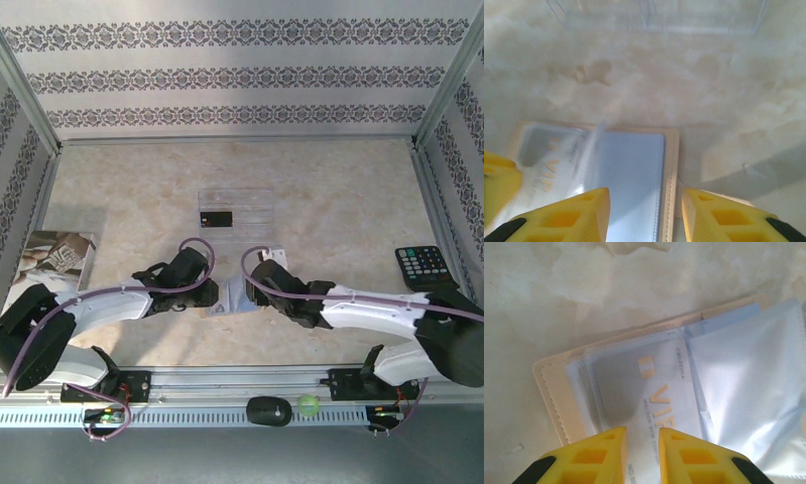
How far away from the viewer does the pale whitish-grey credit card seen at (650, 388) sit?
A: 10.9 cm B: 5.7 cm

A

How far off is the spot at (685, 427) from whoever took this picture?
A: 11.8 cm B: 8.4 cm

A

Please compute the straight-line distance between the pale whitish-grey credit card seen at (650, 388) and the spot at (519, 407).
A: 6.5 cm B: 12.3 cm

A

